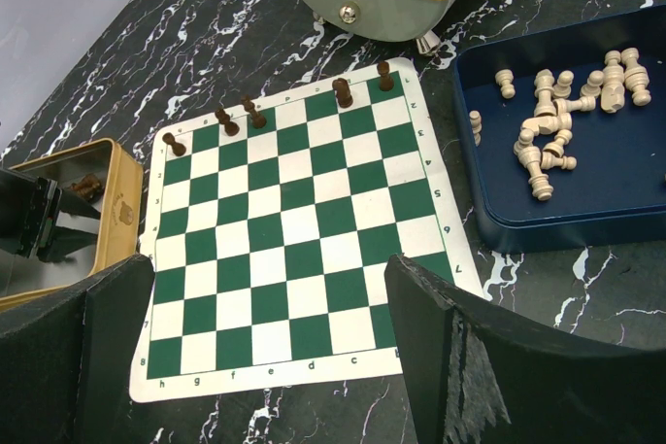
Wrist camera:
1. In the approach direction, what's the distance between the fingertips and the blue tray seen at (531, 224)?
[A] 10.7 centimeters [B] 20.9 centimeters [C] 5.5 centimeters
A
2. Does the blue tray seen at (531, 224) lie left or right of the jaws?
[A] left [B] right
B
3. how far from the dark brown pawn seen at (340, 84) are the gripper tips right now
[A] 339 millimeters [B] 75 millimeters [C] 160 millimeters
A
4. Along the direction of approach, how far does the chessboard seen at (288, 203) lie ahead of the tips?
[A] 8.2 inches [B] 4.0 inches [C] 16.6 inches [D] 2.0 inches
A
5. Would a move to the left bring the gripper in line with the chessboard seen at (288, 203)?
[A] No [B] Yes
A
